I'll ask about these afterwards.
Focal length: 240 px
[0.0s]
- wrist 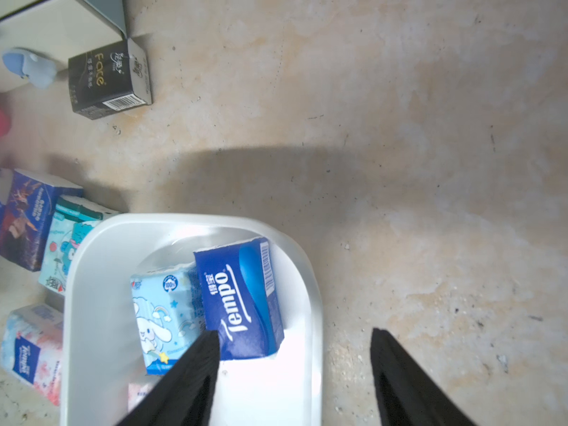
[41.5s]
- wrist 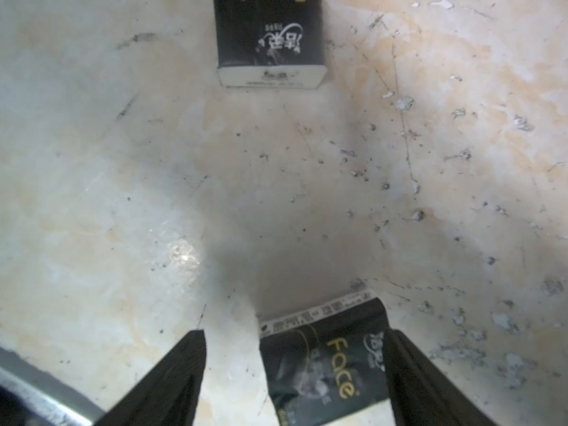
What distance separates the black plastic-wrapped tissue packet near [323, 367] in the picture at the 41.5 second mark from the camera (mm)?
Approximately 108 millimeters
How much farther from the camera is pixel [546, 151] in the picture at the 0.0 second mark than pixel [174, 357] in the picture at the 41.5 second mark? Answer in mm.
79 millimeters
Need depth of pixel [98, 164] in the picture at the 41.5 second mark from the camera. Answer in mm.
Approximately 110 millimeters
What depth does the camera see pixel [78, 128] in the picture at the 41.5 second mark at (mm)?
Approximately 108 millimeters
